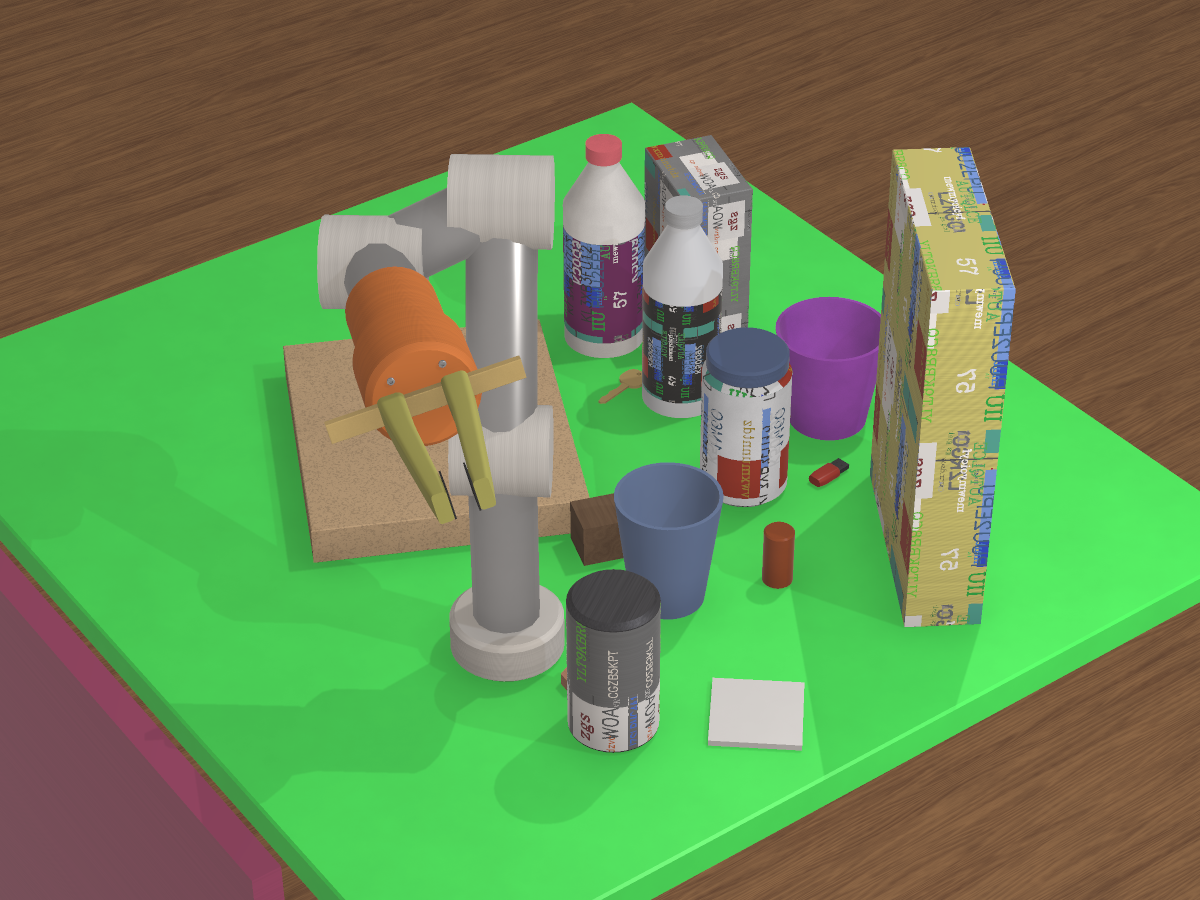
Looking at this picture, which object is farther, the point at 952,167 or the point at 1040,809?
the point at 1040,809

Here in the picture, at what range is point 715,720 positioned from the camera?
2.018m

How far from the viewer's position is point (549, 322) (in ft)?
7.967

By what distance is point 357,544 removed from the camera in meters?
2.165

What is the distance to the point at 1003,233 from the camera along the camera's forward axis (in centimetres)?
424.2

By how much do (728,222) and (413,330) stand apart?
0.614 m

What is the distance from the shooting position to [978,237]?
197.5cm

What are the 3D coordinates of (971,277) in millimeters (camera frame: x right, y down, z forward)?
(257, -119, 1934)

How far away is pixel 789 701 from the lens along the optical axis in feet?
6.673

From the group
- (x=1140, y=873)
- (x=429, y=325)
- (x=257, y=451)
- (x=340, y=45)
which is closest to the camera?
(x=429, y=325)

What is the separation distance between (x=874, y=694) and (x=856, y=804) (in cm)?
124.8

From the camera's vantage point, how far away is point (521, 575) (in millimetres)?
2020

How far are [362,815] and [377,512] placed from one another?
0.300 m

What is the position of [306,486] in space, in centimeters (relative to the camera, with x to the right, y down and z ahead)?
(-23.0, 2.9, 219.3)

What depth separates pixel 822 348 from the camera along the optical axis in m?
2.319

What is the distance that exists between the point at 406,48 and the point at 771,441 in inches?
104.20

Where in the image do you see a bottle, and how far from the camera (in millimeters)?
(679, 310), 2252 millimeters

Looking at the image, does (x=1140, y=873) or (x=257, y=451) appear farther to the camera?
(x=1140, y=873)

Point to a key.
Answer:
(626, 382)
